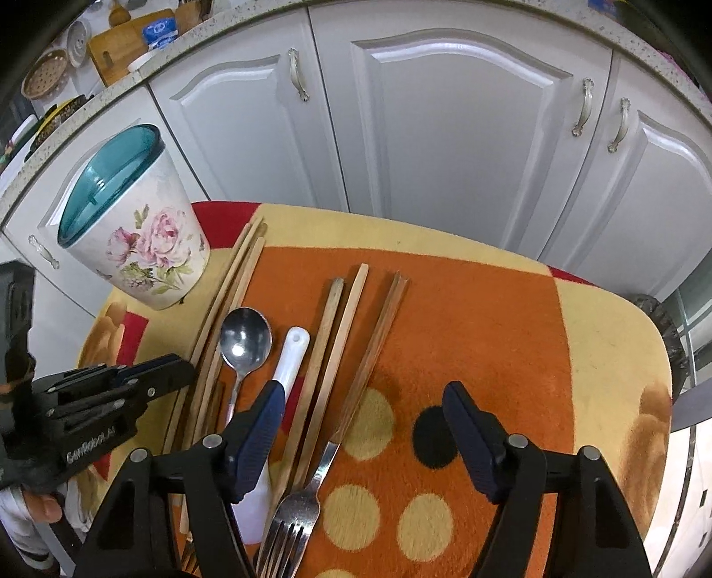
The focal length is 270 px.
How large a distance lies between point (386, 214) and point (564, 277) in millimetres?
457

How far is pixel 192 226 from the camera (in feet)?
0.628

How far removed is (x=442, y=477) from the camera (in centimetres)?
12.2

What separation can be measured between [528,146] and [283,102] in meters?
0.427

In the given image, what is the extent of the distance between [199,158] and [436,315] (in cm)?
72.7

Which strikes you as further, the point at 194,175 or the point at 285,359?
the point at 194,175

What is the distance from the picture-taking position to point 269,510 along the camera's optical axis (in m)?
0.120

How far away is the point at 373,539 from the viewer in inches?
4.31

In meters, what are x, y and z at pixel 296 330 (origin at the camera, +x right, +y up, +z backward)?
(-0.036, -0.009, -0.158)

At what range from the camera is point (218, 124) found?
0.436 metres

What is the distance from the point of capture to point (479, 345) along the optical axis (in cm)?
15.5

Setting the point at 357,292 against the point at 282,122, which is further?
the point at 282,122

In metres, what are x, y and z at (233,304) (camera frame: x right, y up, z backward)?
(-0.092, 0.008, -0.188)

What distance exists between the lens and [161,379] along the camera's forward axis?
13.5cm

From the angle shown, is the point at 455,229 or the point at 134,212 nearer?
the point at 134,212

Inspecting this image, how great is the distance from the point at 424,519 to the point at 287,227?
23.7 centimetres

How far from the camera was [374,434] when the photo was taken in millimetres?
139
